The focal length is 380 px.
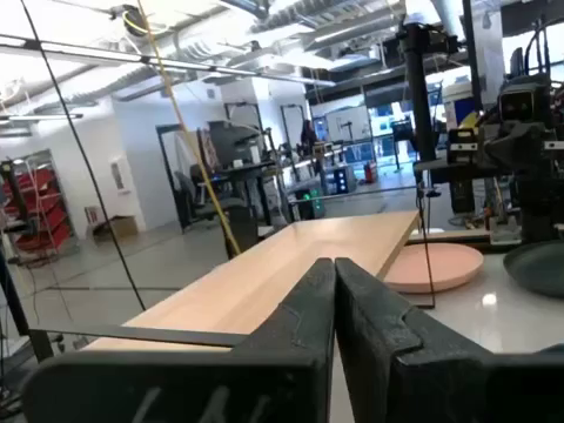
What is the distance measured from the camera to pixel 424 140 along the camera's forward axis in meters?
1.097

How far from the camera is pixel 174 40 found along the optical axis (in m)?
4.456

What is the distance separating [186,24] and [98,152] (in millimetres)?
2297

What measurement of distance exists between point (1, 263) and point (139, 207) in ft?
10.186

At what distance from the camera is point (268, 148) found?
4594 millimetres

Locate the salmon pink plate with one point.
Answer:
(435, 267)

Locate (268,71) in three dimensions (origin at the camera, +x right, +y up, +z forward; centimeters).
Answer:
(-17.4, 187.4, 510.2)

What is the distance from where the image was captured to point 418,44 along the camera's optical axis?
3.532 feet

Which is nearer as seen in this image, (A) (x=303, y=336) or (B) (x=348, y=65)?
(A) (x=303, y=336)

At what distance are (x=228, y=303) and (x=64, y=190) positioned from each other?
5.899 metres

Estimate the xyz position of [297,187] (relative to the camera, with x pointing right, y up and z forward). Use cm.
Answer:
(20.2, 29.7, 471.7)

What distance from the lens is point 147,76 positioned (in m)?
5.297

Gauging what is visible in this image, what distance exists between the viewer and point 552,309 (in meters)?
0.463

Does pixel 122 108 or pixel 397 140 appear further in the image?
pixel 122 108

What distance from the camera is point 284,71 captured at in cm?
509.7

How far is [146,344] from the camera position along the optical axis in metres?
0.290

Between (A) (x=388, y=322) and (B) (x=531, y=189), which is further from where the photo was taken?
(B) (x=531, y=189)

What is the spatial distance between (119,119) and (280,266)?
573.8cm
